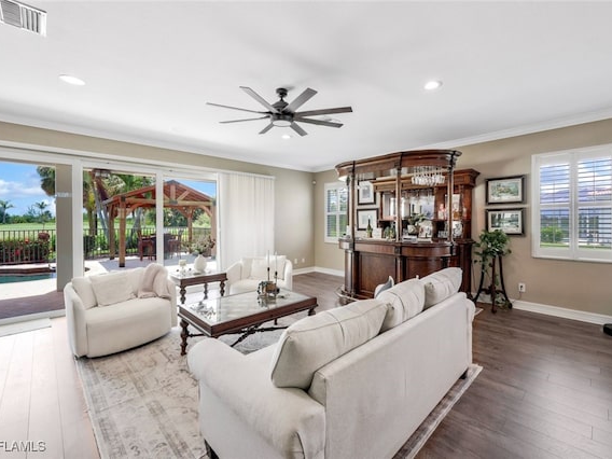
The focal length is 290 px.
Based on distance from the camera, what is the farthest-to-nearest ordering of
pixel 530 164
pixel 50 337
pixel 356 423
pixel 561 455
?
1. pixel 530 164
2. pixel 50 337
3. pixel 561 455
4. pixel 356 423

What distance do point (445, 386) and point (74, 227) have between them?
5.03 m

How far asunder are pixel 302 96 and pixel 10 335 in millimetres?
4210

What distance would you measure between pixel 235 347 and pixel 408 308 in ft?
6.54

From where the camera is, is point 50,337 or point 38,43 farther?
point 50,337

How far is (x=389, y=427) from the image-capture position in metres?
1.48

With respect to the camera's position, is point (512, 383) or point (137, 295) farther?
point (137, 295)

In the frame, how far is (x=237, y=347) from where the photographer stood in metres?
3.04

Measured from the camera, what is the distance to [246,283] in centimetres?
410

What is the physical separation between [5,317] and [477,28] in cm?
594

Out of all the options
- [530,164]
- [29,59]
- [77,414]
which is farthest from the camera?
[530,164]

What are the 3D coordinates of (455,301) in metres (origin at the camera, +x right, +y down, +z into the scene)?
(1.16, 0.55, 2.20)

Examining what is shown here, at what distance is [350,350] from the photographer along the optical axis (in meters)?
1.36

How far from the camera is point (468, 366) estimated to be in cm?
243

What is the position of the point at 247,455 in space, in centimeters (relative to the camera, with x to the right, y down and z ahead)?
(-25, 98, 127)

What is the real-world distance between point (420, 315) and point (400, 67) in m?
2.13

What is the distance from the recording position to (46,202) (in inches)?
164

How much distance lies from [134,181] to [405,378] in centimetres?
498

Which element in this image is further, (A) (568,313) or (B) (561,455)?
(A) (568,313)

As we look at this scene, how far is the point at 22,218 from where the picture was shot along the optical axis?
405cm

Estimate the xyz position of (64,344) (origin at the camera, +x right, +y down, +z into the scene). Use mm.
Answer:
(-2613, 1242, 3237)

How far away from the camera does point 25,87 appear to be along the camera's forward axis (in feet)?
9.94

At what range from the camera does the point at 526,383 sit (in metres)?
2.30
